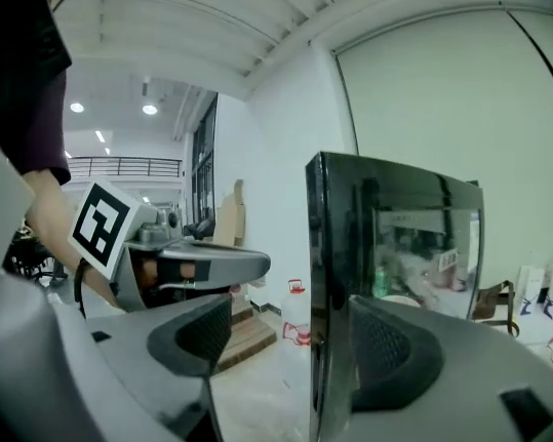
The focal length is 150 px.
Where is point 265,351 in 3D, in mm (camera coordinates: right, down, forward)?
(-98, 970, 965)

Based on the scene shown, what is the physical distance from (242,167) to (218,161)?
931 mm

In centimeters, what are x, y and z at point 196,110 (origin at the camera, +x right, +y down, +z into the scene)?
(-273.3, -366.2, 423.7)

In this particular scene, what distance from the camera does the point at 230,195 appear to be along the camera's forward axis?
6.758 ft

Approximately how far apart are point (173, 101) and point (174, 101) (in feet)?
0.116

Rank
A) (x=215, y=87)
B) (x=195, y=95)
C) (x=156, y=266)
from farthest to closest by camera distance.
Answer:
1. (x=195, y=95)
2. (x=215, y=87)
3. (x=156, y=266)

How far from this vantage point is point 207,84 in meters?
1.437

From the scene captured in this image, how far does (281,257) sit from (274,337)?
2.252 ft

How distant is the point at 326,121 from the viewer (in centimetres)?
99.6

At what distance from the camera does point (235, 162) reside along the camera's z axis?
2.052 meters

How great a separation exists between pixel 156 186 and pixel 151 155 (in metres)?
1.273

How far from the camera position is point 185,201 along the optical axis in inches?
206.89

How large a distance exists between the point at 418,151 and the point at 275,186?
3.892 ft

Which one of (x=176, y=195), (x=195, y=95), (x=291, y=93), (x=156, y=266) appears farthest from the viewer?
(x=176, y=195)

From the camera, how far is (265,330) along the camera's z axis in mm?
1110

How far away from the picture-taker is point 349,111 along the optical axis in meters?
1.009

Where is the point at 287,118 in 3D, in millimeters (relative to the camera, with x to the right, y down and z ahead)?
(95, -972, 1303)

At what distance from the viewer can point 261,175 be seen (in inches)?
63.90

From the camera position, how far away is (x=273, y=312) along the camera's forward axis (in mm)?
1475

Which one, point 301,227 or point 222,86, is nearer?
point 301,227

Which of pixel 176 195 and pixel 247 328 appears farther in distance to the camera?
pixel 176 195

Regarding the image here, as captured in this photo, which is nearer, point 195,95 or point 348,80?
point 348,80

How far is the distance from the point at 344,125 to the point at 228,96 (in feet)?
8.172
